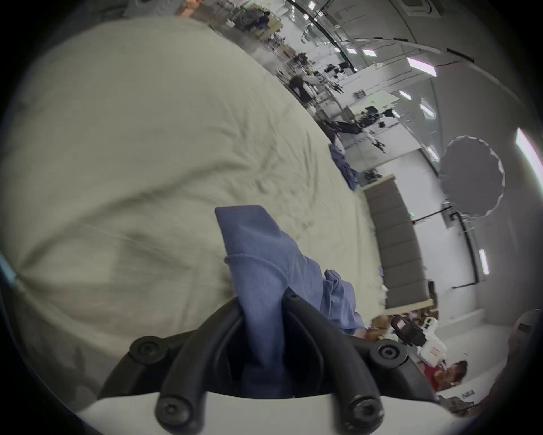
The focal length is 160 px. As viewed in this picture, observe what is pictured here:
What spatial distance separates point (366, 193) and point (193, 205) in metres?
1.630

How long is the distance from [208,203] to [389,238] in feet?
4.555

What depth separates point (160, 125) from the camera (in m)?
0.156

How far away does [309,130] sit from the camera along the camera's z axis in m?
0.699

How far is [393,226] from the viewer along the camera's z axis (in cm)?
109.1

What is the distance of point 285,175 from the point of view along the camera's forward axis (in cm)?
34.6

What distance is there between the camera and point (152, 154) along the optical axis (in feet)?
0.468

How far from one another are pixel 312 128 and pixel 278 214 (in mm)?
726

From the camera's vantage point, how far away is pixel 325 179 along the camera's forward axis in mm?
573

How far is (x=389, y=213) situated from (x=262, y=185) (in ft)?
4.482

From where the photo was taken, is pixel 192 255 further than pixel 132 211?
Yes

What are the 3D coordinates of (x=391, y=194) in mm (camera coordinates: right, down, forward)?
(1101, -217, 1202)

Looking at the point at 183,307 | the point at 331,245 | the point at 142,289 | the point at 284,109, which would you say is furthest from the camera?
the point at 284,109

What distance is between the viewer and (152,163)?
0.141 m

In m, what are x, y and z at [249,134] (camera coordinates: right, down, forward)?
(-0.045, -0.170, 0.298)

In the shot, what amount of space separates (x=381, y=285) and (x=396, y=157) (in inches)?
102.99

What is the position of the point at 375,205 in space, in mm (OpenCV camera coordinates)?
(960, -117, 1287)

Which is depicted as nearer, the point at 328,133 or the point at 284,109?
the point at 284,109

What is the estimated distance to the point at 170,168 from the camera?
0.518 ft

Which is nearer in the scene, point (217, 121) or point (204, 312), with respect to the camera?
point (204, 312)

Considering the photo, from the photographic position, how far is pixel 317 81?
9.370ft

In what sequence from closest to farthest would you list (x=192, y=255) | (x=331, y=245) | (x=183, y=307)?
(x=183, y=307)
(x=192, y=255)
(x=331, y=245)

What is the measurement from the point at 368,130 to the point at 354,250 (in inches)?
100.96
